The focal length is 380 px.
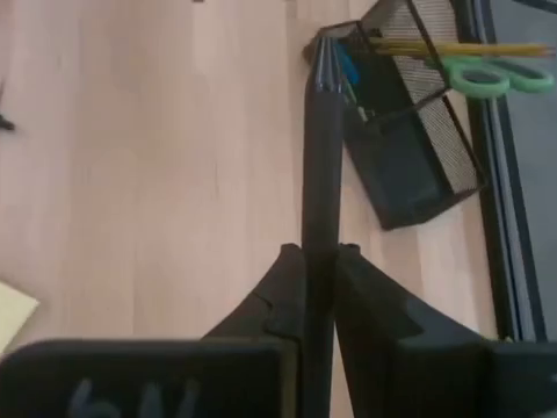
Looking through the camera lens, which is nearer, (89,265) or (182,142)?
(89,265)

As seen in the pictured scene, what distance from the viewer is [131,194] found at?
301 mm

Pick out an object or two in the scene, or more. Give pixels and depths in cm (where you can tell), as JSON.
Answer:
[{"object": "pencil", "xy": [463, 49], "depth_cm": 32.9}, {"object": "mesh organizer", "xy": [405, 128]}, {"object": "black pen", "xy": [320, 138], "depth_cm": 9.0}]

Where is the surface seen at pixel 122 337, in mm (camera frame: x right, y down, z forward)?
(-117, 96, 281)

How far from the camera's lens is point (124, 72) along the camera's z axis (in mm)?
315

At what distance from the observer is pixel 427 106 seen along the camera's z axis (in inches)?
15.96

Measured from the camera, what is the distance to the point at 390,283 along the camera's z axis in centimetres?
8.1

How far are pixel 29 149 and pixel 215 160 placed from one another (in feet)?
0.46

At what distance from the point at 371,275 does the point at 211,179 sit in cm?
26.0

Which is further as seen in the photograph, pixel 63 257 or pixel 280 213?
pixel 280 213

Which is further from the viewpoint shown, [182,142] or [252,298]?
[182,142]

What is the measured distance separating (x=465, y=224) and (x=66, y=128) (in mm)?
414

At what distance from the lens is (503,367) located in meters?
0.04

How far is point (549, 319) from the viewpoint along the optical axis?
175.4 cm

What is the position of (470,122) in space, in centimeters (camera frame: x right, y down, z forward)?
(23.5, -10.6, 46.5)

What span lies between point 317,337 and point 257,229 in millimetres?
241

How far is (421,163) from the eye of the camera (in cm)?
42.3

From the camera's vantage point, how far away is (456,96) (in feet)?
1.53
